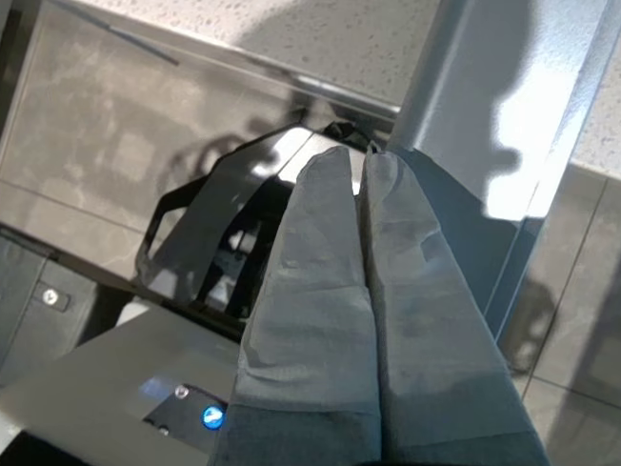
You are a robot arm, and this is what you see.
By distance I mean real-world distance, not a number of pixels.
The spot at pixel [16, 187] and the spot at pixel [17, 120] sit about 0.15 meters from each other.
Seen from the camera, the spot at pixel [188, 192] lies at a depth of 1.12 meters.
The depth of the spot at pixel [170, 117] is 1.31 meters.
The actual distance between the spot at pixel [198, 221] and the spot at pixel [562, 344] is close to 0.76 meters.
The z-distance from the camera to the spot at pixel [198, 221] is 1.09 meters.
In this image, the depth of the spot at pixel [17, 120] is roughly 1.36 meters.
